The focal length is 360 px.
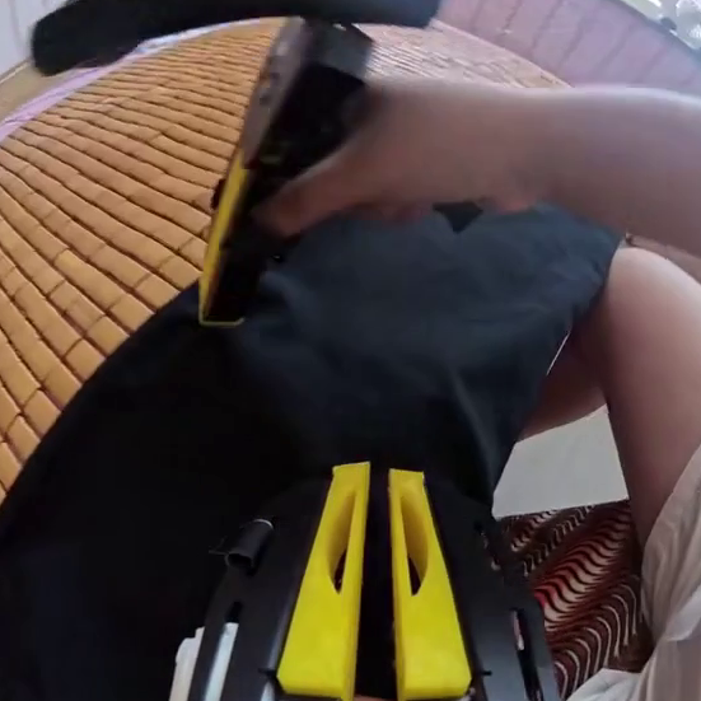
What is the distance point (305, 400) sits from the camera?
9.45 inches

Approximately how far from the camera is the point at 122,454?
20.6cm

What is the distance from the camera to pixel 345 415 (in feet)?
0.789

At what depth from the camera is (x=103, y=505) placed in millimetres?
186

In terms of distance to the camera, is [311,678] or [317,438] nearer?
[311,678]

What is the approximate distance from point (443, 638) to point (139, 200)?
1.583 ft

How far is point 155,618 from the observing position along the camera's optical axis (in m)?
0.153

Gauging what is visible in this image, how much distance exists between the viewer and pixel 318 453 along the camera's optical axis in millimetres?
221

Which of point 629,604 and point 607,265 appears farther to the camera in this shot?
point 607,265

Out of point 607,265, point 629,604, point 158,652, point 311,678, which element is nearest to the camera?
point 311,678

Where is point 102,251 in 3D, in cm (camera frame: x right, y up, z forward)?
(-25.9, 12.3, 33.6)

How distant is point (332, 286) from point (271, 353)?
0.262ft

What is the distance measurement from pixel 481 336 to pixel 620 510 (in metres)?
0.346

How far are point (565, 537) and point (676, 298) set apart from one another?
1.209 ft

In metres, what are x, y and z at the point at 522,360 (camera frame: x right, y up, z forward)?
(0.153, -0.002, 0.302)

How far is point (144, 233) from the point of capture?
1.151 feet

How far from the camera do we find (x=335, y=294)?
0.294 meters

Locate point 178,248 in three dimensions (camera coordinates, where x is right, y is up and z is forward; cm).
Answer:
(-16.8, 10.9, 33.9)

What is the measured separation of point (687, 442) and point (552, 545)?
0.855 ft

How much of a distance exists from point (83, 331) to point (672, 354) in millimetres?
597

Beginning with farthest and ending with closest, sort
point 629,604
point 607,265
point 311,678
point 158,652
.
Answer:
point 607,265 → point 629,604 → point 158,652 → point 311,678

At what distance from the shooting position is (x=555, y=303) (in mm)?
348

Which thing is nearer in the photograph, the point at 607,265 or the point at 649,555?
the point at 649,555
